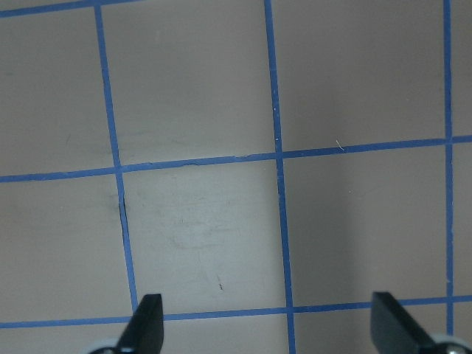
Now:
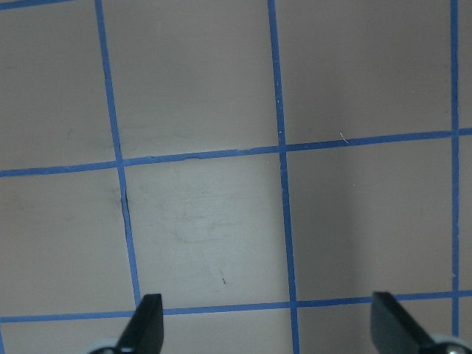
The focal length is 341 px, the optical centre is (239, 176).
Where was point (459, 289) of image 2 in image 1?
[454, 295]
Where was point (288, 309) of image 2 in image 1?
[285, 315]
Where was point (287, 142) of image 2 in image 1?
[283, 149]
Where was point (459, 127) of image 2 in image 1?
[453, 135]
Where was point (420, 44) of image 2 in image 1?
[414, 54]
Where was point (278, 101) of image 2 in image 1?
[275, 108]
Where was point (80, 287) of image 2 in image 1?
[77, 293]
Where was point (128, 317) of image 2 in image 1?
[125, 322]
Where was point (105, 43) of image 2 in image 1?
[104, 50]
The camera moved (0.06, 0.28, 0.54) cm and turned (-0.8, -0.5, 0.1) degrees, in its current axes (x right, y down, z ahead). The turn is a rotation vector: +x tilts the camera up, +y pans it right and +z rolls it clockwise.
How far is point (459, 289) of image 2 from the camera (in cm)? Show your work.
Same point in image 1: (454, 295)
Lens distortion: small
Without the rotation = (454, 295) rotated by (0.8, 0.5, -0.1) degrees = (457, 290)
Shift in x = 457 − 459 = -2 px, too small to triangulate
Estimated depth ≈ 50.5 cm
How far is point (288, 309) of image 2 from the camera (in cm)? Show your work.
Same point in image 1: (285, 315)
Lens distortion: small
Without the rotation = (285, 315) rotated by (0.8, 0.5, -0.1) degrees = (288, 310)
Shift in y = 310 − 309 = 1 px, too small to triangulate
Estimated depth ≈ 52.3 cm
